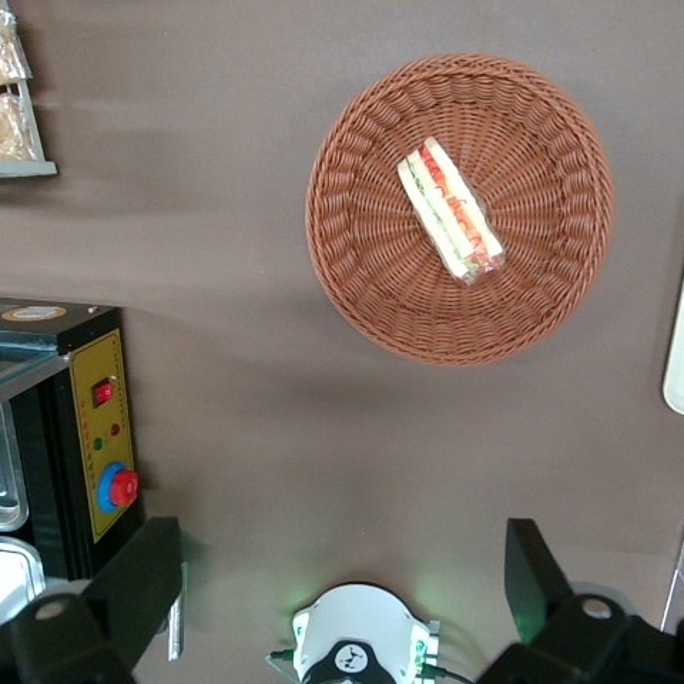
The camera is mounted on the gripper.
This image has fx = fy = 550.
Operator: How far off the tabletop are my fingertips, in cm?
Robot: 46.5 cm
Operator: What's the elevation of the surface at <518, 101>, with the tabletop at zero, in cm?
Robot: 3.6 cm
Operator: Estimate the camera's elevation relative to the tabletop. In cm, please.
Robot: 60.2 cm
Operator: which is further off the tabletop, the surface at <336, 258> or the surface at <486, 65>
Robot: the surface at <486, 65>
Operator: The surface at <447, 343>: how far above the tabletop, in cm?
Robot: 3.8 cm
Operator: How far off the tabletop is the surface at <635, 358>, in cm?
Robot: 0.0 cm
